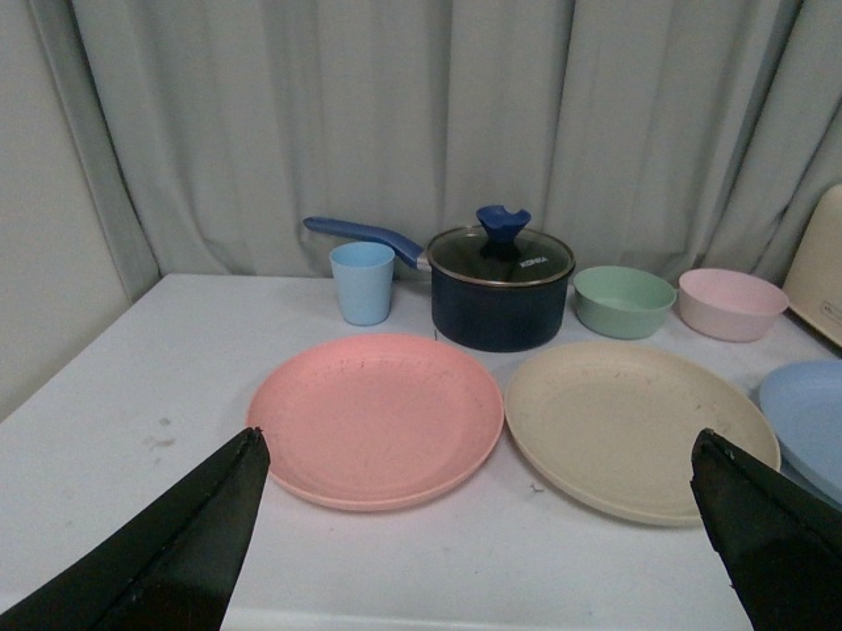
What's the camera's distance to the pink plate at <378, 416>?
Around 489 mm.

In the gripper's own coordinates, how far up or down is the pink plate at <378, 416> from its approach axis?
250 mm down.

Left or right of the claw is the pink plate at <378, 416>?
Left.

